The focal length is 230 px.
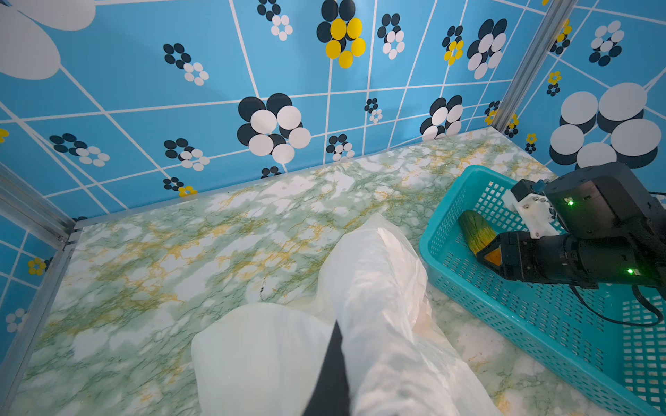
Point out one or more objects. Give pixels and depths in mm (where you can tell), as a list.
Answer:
- orange-green oblong fruit (475,231): 450 mm
- teal mesh basket (450,201)

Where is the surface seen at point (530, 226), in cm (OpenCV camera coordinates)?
(27.4, 4.8, 35.0)

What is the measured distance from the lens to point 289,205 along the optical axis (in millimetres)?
526

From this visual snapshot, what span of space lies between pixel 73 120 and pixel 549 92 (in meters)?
1.069

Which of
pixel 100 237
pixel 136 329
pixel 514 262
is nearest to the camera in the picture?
pixel 514 262

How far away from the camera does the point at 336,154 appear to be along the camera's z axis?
0.648 metres

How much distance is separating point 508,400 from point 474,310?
10.7cm

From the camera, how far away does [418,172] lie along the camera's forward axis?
0.610m

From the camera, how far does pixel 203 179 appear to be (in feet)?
1.799

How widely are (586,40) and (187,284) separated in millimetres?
994

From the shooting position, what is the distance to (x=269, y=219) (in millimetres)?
500

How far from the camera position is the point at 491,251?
1.267 ft

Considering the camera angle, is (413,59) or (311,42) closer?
(311,42)

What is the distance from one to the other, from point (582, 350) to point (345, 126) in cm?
58.5

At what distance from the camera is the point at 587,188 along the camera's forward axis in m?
0.248

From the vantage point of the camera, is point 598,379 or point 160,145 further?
point 160,145

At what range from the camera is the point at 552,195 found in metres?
0.273

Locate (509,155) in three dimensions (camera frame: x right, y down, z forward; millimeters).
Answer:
(463, -101, 672)
